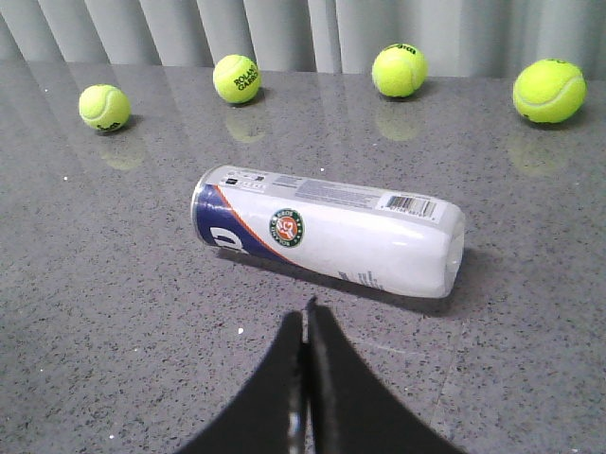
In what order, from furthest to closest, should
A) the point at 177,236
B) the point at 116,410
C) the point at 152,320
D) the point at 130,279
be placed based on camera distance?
the point at 177,236, the point at 130,279, the point at 152,320, the point at 116,410

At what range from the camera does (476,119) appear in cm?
54.1

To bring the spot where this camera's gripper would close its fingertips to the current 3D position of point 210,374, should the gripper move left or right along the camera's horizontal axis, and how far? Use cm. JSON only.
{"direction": "left", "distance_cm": 6.5}

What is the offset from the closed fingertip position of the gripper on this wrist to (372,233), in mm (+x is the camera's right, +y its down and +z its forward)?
(46, -21, 196)

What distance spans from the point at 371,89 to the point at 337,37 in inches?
4.09

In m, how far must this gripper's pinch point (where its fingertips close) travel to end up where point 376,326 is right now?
0.227

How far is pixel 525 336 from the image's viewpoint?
30.8 cm

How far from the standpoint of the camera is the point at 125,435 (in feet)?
0.978

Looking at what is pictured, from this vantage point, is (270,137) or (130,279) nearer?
(130,279)

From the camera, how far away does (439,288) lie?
0.306 meters

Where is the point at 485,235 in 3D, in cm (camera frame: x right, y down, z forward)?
(15.4, 1.6, 38.9)

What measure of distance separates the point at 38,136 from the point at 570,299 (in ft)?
2.375

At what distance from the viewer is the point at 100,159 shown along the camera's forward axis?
2.036ft

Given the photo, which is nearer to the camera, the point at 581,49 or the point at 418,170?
the point at 418,170

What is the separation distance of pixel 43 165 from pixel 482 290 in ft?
1.876

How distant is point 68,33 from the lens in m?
0.976

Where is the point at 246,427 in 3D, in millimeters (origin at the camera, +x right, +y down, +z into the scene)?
(-8, 30, 68)

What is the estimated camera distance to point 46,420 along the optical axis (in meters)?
0.316

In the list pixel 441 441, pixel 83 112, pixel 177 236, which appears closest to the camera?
pixel 441 441

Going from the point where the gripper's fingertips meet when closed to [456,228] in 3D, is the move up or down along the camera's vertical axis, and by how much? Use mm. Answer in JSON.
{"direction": "up", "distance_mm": 24}

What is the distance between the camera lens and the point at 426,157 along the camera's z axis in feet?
1.635

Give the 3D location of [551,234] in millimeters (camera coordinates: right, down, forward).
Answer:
(202, 14, 378)

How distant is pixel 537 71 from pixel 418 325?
1.040ft

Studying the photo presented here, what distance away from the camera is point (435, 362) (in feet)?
0.994

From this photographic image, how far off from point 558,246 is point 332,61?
1.525 feet

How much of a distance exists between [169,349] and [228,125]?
372 mm

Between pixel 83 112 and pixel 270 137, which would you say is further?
pixel 83 112
